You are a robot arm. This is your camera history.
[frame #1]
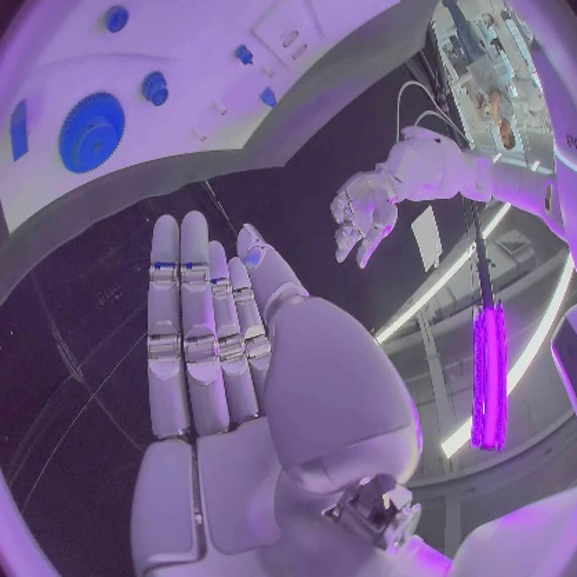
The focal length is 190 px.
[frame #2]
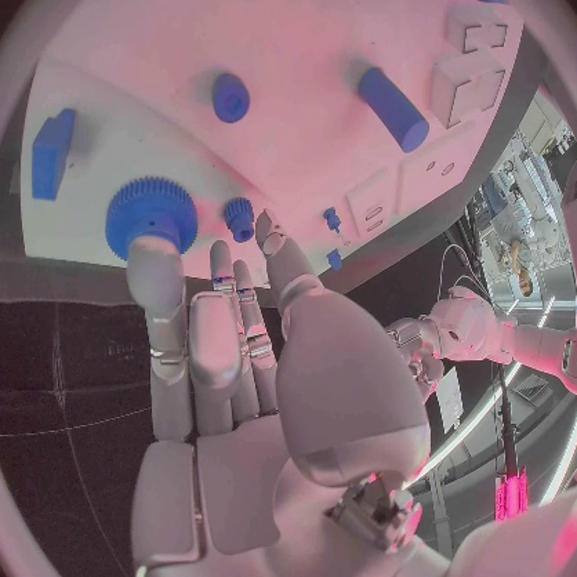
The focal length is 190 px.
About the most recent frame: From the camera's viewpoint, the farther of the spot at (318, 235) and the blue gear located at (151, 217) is the spot at (318, 235).
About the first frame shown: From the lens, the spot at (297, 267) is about 104.8 cm away.
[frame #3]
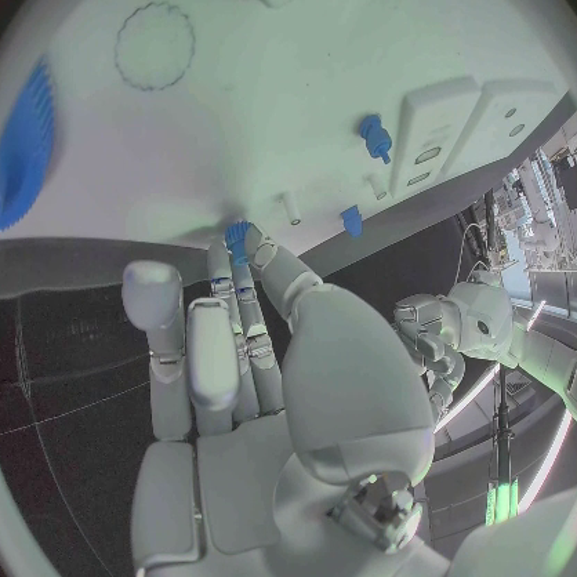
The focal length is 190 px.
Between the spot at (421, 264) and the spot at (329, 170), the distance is 72.4 cm.
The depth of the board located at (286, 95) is 6.0 cm.
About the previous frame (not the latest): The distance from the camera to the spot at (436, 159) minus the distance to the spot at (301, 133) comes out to 6.2 cm.
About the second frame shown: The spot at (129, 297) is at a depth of 15.1 cm.
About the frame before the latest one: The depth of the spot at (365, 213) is 20.6 cm.
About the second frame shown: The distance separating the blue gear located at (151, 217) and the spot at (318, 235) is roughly 18.2 cm.
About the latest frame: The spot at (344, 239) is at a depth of 30.4 cm.
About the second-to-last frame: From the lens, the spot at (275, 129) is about 8.3 cm away.
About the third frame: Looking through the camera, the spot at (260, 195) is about 11.6 cm away.
